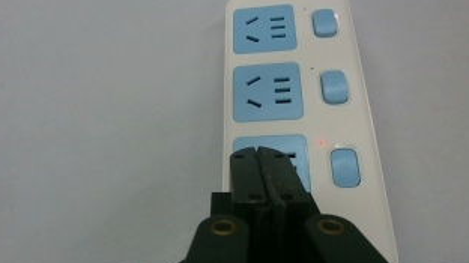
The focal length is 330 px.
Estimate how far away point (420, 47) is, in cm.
19.9
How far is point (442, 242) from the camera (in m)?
0.153
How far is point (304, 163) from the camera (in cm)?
14.7
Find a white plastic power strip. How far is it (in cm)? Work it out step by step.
Position in the image: (295, 92)
Edge pixels: (224, 147), (372, 120)
Span in pixels = sqrt((372 - 224)**2 + (147 - 120)**2) = 150 px
Real span ~ 7.1 cm
Distance = focal length * real span / span in pixels = 330 * 7.1 / 150 = 15.6 cm
